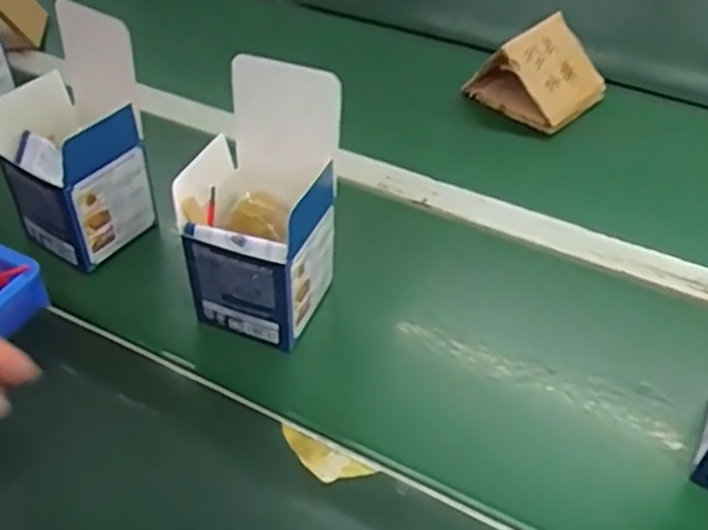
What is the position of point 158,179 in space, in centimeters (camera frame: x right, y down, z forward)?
(-16.5, -7.2, 59.7)

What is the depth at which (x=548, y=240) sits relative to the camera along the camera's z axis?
0.632 metres

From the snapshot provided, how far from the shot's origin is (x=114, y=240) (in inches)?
23.37

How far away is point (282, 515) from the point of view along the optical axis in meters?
0.447

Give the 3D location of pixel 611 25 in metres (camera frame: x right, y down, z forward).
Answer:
(0.356, -0.333, 1.004)

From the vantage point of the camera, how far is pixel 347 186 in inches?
25.87

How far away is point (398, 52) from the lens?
832 mm

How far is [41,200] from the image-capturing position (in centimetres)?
53.9

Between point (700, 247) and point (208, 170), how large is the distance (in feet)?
1.818

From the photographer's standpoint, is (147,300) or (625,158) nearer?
(147,300)

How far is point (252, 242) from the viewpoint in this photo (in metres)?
0.478

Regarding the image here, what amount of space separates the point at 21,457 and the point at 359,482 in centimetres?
23.7

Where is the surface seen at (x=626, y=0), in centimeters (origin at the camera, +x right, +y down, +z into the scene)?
(37.0, -36.1, 98.6)

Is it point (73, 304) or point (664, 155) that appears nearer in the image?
point (73, 304)

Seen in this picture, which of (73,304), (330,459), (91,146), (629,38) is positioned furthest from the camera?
(629,38)

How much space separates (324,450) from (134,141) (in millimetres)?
286

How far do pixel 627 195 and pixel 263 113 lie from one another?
462 mm

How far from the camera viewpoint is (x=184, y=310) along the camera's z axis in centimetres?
67.6

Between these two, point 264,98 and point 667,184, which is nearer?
point 264,98

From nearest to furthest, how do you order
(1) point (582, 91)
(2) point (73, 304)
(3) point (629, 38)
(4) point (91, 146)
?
(4) point (91, 146), (2) point (73, 304), (1) point (582, 91), (3) point (629, 38)

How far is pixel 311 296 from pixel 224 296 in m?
0.066

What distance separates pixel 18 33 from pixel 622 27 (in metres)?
0.781

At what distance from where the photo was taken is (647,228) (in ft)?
2.611
